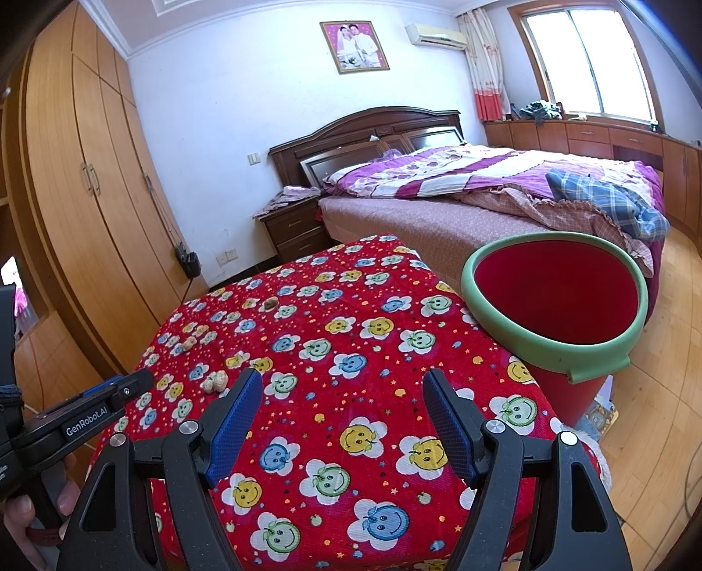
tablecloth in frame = YES
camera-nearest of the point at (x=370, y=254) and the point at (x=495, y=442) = The point at (x=495, y=442)
